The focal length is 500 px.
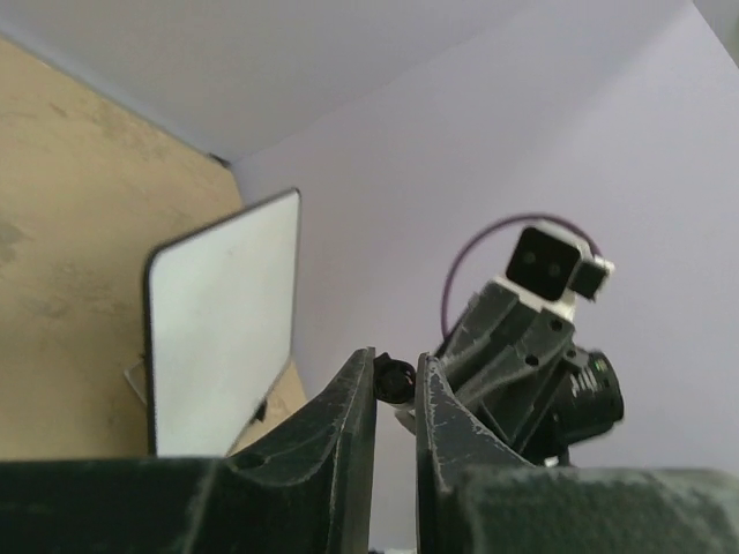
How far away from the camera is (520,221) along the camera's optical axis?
863 millimetres

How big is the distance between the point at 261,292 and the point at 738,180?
76.7cm

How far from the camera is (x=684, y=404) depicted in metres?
0.733

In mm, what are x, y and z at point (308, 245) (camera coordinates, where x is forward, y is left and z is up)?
(998, 116, 62)

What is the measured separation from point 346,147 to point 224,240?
0.541m

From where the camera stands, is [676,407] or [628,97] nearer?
[676,407]

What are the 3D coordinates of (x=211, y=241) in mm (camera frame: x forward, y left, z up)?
(489, 148, 33)

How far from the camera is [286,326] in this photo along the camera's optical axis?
0.810 meters

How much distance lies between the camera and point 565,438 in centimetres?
33.8

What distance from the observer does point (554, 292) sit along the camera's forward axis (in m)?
0.304

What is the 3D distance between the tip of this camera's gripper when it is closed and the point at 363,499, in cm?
4.8

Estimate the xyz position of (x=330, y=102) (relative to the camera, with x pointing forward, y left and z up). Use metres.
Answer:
(0.991, 0.073, 0.344)

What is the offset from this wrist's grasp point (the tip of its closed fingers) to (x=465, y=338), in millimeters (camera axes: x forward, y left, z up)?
(112, -43, -7)

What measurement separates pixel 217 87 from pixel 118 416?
0.556m

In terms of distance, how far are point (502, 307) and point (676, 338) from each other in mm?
634

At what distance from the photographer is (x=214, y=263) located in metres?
0.501

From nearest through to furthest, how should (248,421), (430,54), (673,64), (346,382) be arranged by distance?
1. (346,382)
2. (248,421)
3. (673,64)
4. (430,54)

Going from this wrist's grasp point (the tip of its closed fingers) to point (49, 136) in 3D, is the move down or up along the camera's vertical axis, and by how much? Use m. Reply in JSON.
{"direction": "up", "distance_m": 0.190}

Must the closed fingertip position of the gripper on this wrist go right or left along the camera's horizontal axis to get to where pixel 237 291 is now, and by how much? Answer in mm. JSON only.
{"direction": "left", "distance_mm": 154}

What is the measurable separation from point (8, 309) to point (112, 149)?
1.036 feet

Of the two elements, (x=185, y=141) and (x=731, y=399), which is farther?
(x=185, y=141)

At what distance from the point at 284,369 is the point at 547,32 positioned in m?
0.770

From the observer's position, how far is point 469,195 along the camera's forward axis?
0.901 metres

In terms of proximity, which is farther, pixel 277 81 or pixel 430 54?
pixel 430 54

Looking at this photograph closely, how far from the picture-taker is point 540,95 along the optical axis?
0.880 metres

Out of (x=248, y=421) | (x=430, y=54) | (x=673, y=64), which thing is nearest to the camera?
(x=248, y=421)

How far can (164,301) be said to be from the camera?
417 mm
